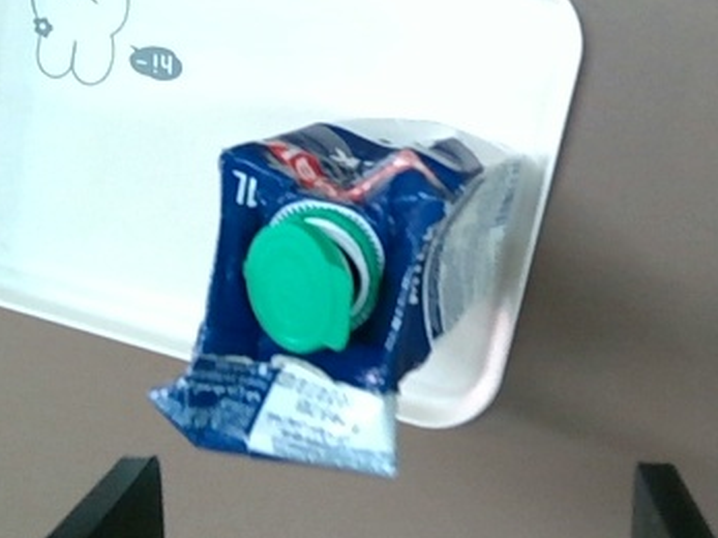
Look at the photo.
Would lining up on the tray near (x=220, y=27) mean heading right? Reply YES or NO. NO.
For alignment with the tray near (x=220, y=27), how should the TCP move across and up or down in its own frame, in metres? 0.100 m to the left; 0.112 m up.
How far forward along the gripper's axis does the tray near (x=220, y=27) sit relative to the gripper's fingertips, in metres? 0.232 m.
